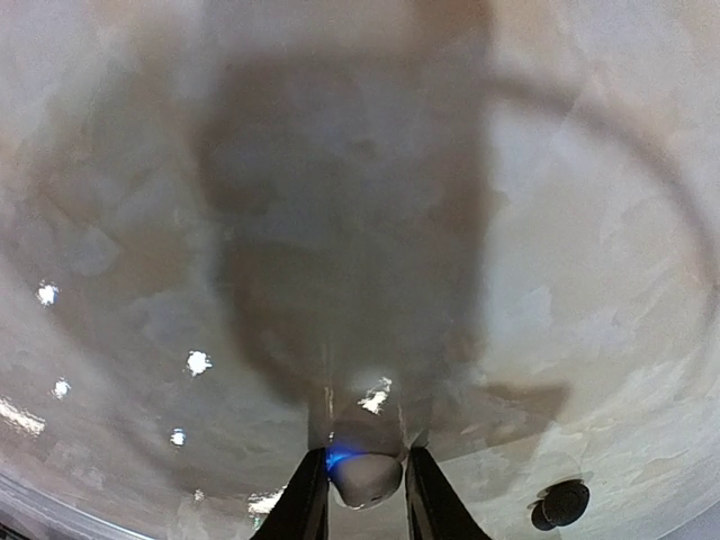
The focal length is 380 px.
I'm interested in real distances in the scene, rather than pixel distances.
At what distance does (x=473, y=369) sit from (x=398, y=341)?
0.060 ft

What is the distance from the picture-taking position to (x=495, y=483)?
108 mm

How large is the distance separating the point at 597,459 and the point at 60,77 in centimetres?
17.4

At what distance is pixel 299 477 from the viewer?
0.08 meters

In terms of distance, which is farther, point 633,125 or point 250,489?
point 250,489

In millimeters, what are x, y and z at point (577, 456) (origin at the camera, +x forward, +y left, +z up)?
(103, -72, -62)

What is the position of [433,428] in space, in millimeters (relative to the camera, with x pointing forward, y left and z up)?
(85, -17, -38)

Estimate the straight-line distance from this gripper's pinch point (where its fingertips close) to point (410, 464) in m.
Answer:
0.01

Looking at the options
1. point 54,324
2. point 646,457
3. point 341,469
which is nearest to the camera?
point 54,324

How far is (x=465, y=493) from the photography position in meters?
0.11

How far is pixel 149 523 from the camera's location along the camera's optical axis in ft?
0.48

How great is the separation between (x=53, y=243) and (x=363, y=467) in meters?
0.09

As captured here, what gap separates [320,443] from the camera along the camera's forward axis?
3.48 inches

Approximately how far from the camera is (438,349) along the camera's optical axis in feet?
0.23

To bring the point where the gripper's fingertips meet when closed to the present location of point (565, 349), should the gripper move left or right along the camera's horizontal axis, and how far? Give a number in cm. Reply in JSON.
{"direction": "right", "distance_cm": 4.2}

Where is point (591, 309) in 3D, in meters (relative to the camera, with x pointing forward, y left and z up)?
(0.066, -0.045, -0.008)

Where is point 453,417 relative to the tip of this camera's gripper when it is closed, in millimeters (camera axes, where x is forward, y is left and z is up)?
(-10, -20, 18)

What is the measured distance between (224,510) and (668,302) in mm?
157

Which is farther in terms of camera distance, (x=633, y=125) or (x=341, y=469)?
(x=341, y=469)

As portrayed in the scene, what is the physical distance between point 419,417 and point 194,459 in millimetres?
68

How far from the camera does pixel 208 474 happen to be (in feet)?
0.33

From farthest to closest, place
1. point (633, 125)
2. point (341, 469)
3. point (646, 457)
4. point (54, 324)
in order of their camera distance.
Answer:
point (646, 457), point (341, 469), point (54, 324), point (633, 125)

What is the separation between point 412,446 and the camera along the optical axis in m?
0.09

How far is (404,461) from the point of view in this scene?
3.74 inches

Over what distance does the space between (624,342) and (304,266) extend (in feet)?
0.24

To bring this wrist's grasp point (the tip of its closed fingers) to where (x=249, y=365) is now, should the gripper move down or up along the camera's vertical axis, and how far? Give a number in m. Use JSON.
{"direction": "up", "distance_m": 0.034}

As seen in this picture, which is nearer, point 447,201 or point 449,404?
point 447,201
